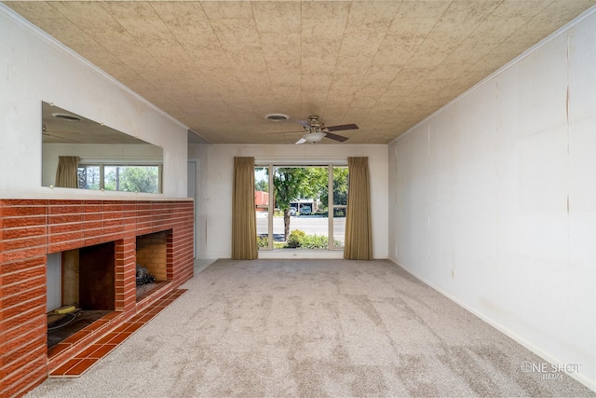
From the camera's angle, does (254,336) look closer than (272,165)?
Yes

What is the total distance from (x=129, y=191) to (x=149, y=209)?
33 centimetres

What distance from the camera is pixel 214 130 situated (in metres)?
5.00

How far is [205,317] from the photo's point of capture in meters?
3.05

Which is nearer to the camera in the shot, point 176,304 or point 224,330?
point 224,330

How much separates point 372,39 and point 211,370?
2.84 m

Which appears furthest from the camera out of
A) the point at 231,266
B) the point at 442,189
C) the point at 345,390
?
the point at 231,266

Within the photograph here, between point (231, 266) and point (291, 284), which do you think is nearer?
point (291, 284)

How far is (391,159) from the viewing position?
6031 mm

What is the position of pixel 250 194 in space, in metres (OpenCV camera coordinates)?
(-1.05, -0.10, 6.08)

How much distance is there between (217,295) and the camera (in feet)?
12.3

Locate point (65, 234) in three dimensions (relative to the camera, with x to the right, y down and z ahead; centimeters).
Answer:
(-186, 28, 221)

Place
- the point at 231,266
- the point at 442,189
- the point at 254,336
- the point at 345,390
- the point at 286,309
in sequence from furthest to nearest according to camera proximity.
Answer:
the point at 231,266, the point at 442,189, the point at 286,309, the point at 254,336, the point at 345,390

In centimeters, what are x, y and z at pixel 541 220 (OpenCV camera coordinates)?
(201, 18, 228)

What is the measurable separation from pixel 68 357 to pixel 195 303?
4.47ft

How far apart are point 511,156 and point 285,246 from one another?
184 inches

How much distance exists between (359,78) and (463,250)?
7.81 feet

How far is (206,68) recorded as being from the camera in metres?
2.66

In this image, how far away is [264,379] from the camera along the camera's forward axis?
78.0 inches

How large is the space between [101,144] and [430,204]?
4327 mm

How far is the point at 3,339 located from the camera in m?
1.71

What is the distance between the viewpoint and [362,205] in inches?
240

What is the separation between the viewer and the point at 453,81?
298 cm
